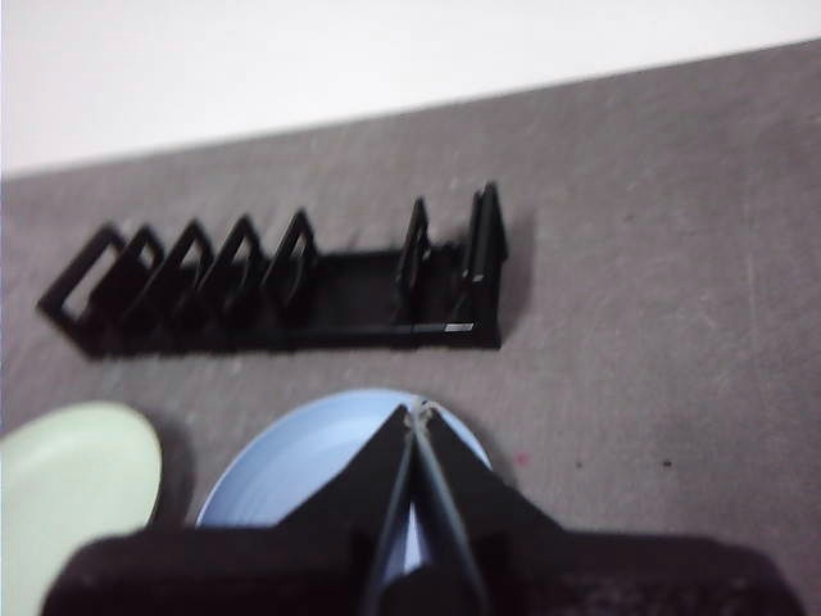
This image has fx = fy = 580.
The approach depth from the fingertips to the plate seen at 81,467 is about 27cm.
Seen from the hand camera, aiming at the plate seen at 81,467 calls for a shift down.
To bring the tool in line with the plate seen at 81,467, nudge it left.
